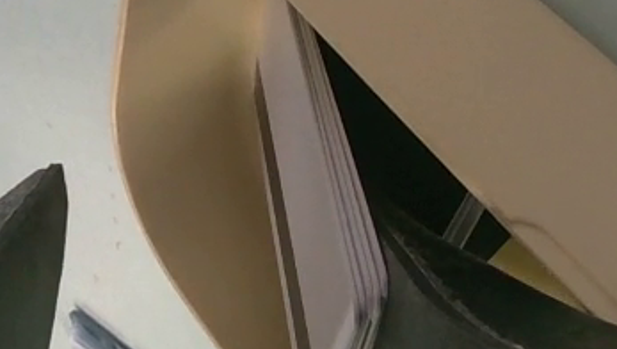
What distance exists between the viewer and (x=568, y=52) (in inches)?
4.47

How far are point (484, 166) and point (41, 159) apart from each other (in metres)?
0.33

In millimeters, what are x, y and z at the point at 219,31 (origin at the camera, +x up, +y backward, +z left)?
(32, -170, 20)

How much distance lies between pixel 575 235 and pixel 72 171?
29.4 centimetres

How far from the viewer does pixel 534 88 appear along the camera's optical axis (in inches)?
4.23

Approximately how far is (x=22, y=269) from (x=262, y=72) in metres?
0.08

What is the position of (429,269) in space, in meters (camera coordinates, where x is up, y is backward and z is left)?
(-0.011, -0.100, -0.014)

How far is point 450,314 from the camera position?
0.09 m

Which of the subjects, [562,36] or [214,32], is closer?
[562,36]

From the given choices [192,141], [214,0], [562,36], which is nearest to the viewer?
[562,36]

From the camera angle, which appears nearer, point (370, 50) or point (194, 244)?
point (370, 50)

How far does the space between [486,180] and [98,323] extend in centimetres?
35.9

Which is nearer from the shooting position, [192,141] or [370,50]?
[370,50]

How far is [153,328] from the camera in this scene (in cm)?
35.0

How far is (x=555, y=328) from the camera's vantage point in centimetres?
8.3

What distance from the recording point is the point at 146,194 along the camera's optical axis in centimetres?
18.4

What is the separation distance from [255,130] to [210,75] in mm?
21

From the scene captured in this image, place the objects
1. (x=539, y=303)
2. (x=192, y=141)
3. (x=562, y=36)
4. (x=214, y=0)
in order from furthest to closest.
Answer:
(x=192, y=141), (x=214, y=0), (x=562, y=36), (x=539, y=303)

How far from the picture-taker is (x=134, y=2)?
0.477 feet

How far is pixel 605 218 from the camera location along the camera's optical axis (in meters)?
0.10

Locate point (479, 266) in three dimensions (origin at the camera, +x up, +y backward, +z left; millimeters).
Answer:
(-11, -102, -21)

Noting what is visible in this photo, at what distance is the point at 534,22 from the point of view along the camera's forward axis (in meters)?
0.12

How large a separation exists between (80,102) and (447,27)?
228 millimetres
